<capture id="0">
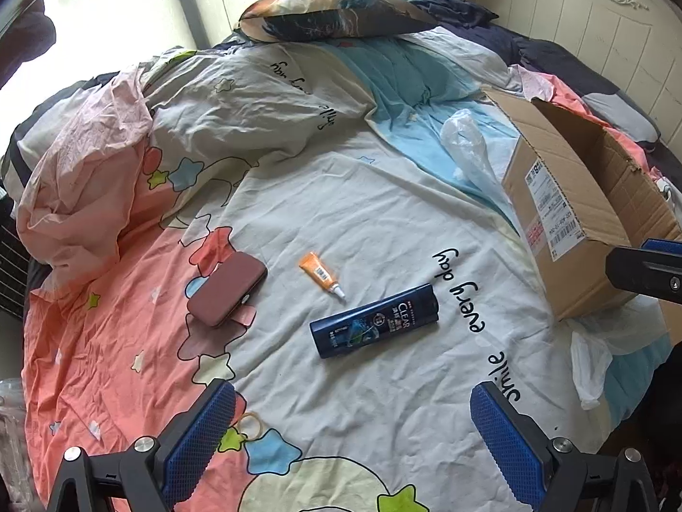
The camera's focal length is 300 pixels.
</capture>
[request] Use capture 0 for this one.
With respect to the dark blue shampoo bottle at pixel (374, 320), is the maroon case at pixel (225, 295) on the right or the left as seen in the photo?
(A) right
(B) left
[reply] B
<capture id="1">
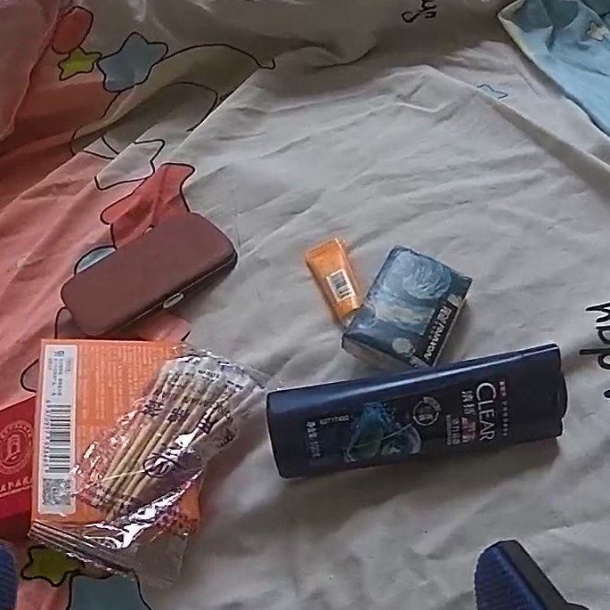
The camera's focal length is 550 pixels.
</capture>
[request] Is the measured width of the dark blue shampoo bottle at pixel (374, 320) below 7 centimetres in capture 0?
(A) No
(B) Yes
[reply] B
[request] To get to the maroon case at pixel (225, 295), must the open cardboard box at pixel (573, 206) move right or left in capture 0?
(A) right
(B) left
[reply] B
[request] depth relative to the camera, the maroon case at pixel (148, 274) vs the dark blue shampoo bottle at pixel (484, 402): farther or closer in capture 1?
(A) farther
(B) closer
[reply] A
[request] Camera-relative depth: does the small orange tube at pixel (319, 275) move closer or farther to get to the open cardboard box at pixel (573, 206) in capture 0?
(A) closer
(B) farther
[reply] A
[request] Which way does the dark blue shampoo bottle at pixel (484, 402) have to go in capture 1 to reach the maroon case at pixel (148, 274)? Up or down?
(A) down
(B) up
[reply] B
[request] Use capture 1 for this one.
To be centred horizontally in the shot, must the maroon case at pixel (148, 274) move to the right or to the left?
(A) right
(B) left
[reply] A
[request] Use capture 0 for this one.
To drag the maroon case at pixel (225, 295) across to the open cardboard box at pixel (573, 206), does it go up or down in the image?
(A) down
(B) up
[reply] B
